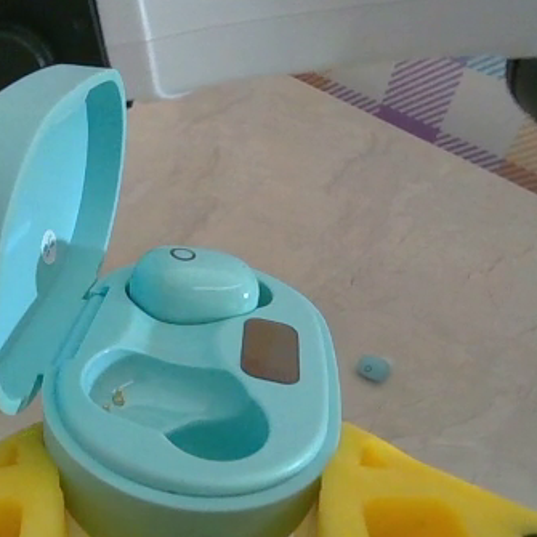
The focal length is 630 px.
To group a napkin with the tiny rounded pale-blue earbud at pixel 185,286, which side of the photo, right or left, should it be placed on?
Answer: Left
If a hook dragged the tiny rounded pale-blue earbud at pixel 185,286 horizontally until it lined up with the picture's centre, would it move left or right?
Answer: Right
